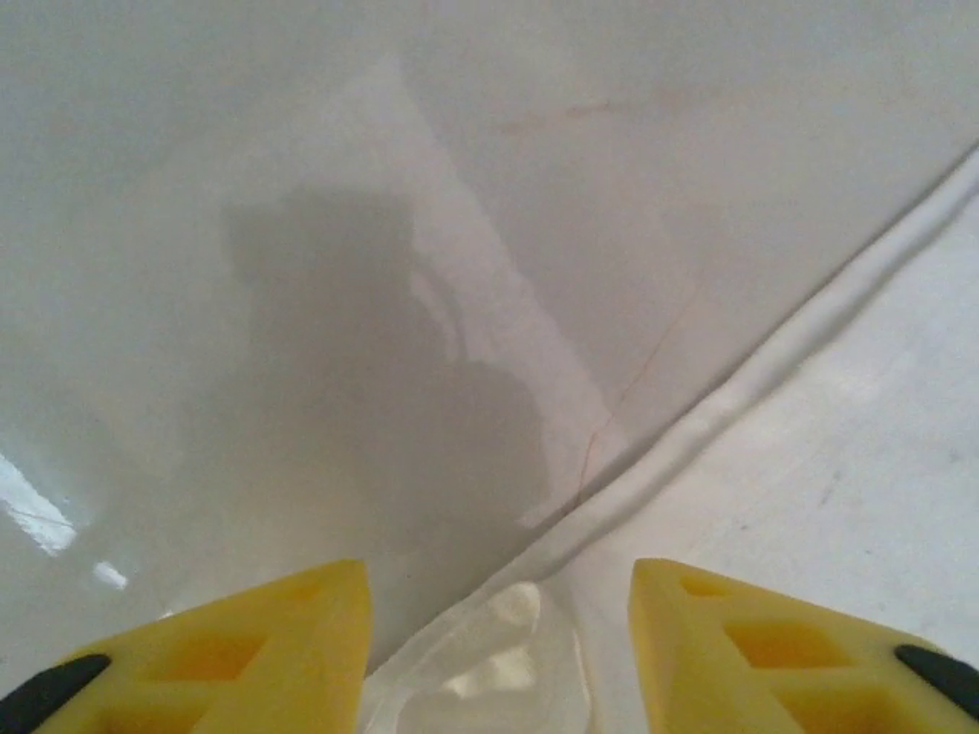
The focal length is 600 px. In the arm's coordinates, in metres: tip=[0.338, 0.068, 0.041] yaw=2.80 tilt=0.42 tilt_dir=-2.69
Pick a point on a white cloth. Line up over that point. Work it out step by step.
White cloth: pixel (817, 482)
Spot straight below the gripper: (464, 531)
Gap right in the image: about 0.082 m
Gap up in the image: about 0.000 m
Image right, in the arm's axes = (cos(yaw), sin(yaw)) = (cos(2.80), sin(2.80)) = (-0.942, 0.335)
Image up, in the arm's axes = (-sin(yaw), cos(yaw)) = (-0.335, -0.942)
Move = gap right * image right + gap up * image up = 0.082 * (-0.942, 0.335) + 0.000 * (-0.335, -0.942) = (-0.077, 0.027) m
New position = tip + move = (0.338, 0.068) + (-0.077, 0.027) = (0.261, 0.095) m
Length of the move = sqrt((-0.077)^2 + 0.027^2) = 0.082 m
Lined up to begin with (within 0.02 m)? 0.082 >= 0.02, so no
